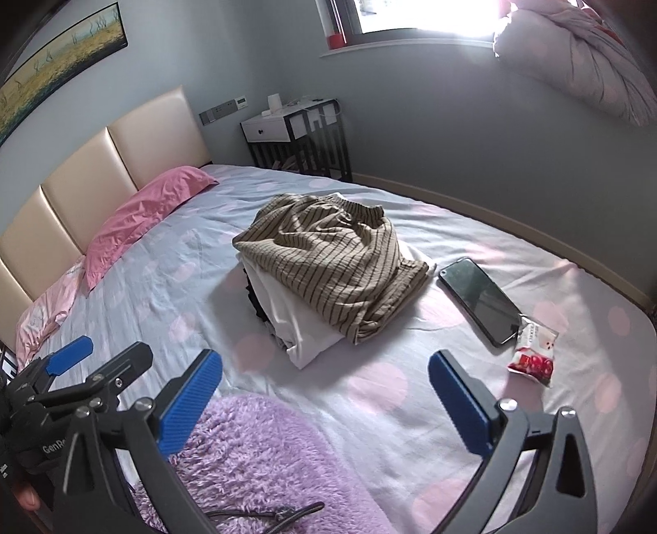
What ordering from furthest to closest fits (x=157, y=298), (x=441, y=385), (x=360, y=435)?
(x=157, y=298), (x=360, y=435), (x=441, y=385)

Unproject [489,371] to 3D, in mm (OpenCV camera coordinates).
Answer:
(204, 118, 249)

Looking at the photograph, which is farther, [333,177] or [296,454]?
[333,177]

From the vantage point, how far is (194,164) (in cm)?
115.7

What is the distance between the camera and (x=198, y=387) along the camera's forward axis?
0.293 feet

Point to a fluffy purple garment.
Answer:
(263, 456)

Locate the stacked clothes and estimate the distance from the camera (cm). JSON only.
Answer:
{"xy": [329, 263], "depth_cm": 32.4}

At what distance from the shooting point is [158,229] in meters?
0.767

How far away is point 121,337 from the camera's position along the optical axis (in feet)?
1.444

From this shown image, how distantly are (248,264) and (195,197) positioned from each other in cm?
64.2

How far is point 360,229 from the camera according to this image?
0.393 meters

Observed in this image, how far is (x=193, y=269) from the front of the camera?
0.535 m

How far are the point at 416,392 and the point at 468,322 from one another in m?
0.123

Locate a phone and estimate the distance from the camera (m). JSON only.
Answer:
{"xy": [478, 300], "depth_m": 0.315}

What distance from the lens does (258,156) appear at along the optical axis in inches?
58.52

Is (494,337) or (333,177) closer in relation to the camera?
(494,337)

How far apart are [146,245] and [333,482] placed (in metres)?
0.874

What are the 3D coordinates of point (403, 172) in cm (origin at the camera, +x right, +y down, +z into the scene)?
(43.6, -57.7, 128.0)

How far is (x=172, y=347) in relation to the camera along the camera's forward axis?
387 millimetres

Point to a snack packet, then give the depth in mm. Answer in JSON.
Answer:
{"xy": [534, 353], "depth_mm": 210}

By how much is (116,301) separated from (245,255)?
492 mm
